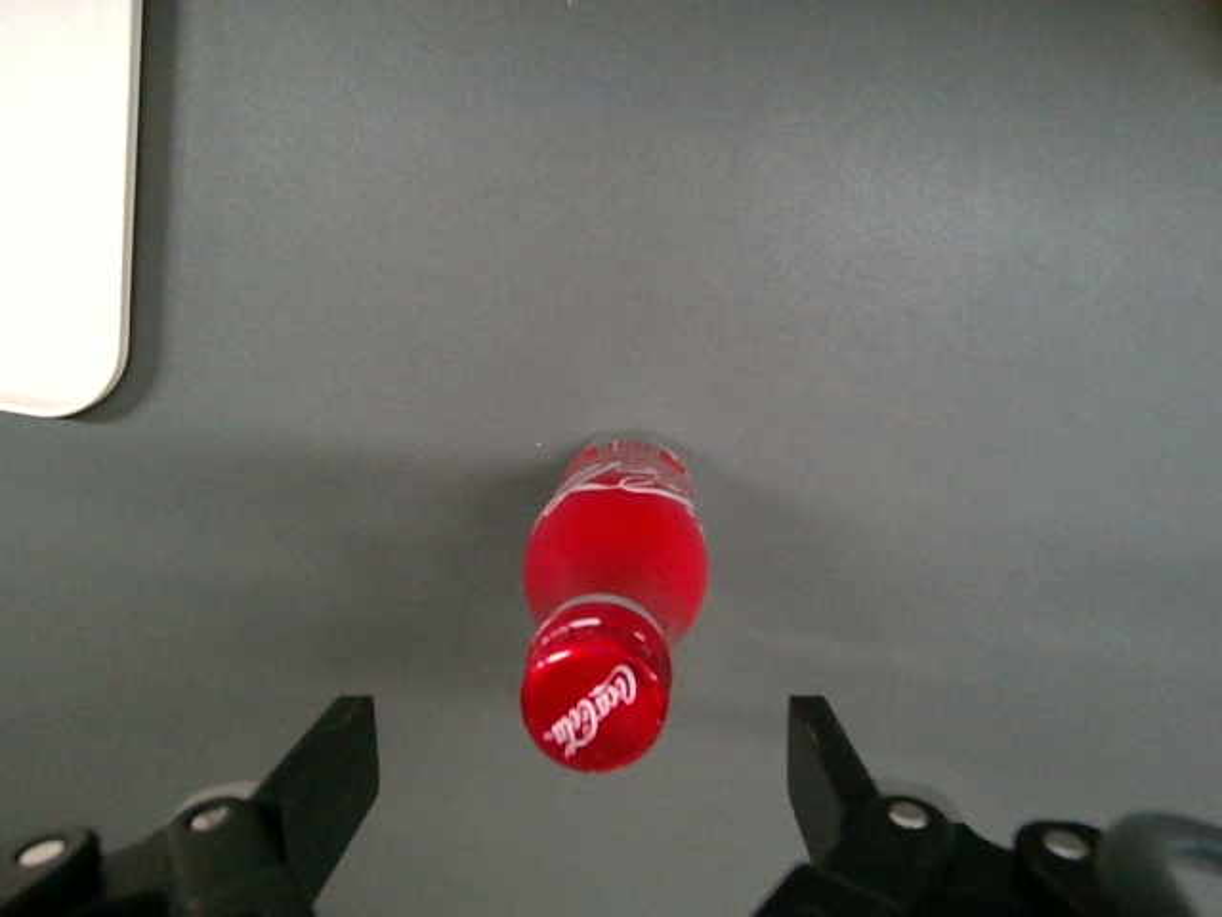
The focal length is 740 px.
**In this picture, how far from the camera is the bottle? No need to be exact.**
Approximately 0.17 m.

**how far is the bottle at pixel (617, 554) from the cap at pixel (596, 686) in real life
No need to be exact.**
Approximately 0.05 m.

**Find the depth of the cap. No need to be exact.**
Approximately 0.12 m.

